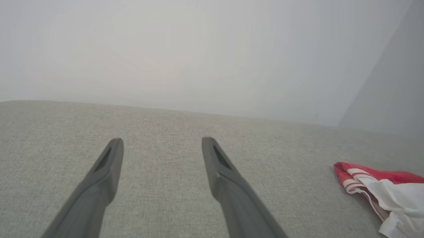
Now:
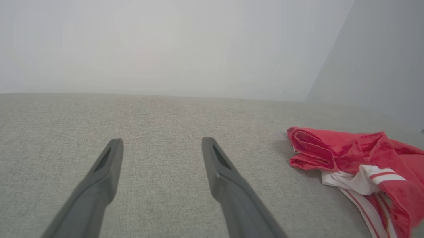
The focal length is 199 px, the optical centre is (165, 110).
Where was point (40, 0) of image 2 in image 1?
[71, 8]
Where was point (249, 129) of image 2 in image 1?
[289, 161]
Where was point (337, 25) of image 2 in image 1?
[379, 47]
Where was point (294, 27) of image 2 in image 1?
[331, 47]
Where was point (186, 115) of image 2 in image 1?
[218, 139]
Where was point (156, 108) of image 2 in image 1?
[185, 127]
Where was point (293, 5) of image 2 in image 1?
[332, 23]
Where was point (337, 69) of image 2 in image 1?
[375, 93]
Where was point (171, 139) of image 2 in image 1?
[204, 168]
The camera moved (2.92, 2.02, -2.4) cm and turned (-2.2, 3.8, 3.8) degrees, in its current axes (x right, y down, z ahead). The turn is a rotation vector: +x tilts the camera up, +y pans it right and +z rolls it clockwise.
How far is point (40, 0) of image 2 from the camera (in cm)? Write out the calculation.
Same point in image 1: (71, 8)
Lens distortion: small
Corrected for the turn = (71, 8) rotated by (2.2, -3.8, -3.8) degrees = (45, 2)
Disparity in x = 45 − 40 = 5 px, too small to triangulate
Depth by eye ≈ 46.6 cm
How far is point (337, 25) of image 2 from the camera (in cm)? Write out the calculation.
Same point in image 1: (379, 47)
Lens distortion: too large to triangulate
Depth by eye ≈ 60.7 cm
